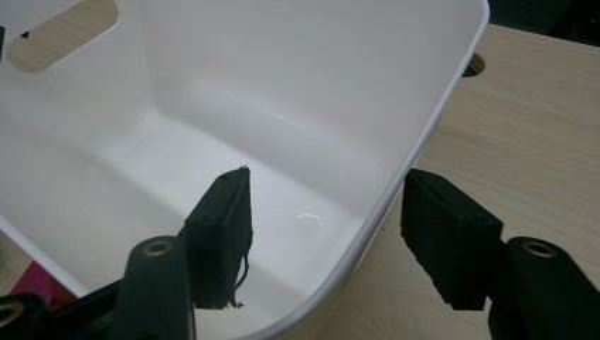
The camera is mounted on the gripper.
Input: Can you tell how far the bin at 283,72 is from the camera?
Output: around 25.4 centimetres
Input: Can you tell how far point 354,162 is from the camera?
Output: around 25.0 centimetres
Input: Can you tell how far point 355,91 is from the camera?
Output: around 22.8 centimetres
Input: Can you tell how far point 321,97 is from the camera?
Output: around 24.8 centimetres
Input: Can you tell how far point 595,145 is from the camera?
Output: around 25.5 centimetres
